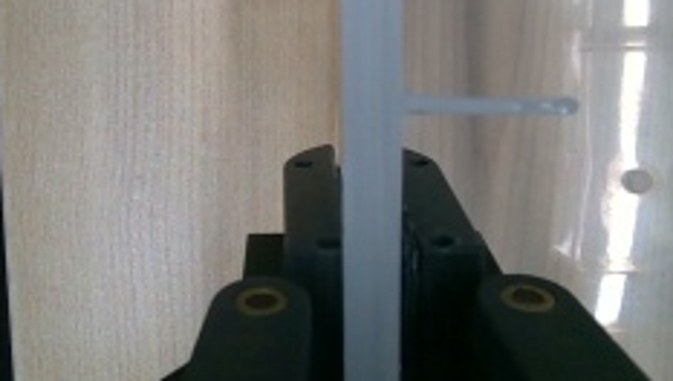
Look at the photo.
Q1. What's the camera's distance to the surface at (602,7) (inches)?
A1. 5.9 in

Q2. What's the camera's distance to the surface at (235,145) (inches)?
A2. 6.0 in

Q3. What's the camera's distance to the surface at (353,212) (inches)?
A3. 2.7 in

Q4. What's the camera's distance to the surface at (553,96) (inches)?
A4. 6.0 in

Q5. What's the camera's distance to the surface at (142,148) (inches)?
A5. 6.0 in

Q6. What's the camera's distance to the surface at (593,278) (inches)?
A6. 6.3 in

